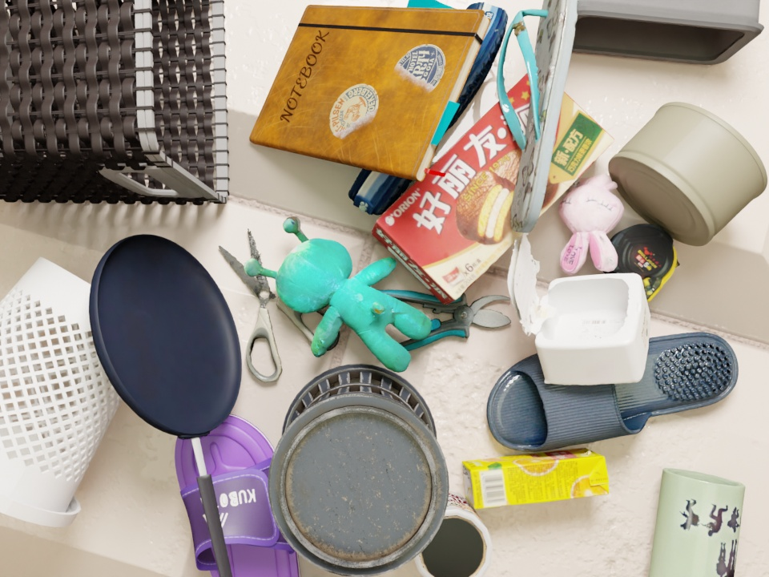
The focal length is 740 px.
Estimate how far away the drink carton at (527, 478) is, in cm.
74.5
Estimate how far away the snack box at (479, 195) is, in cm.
75.4
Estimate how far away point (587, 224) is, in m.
0.733
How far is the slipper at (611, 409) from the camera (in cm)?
73.7
